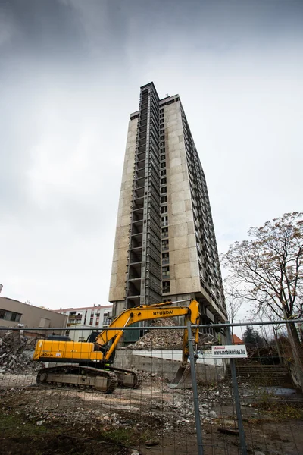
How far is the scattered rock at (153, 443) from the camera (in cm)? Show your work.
Opposite edges: (145, 443), (159, 443)
Actual span ≈ 30.2 cm
Span in pixels = 159 − 145 = 14 px
Focal length ≈ 240 px
Depth = focal length × actual span / span in pixels = 240 × 30.2 / 14 = 517.7 cm
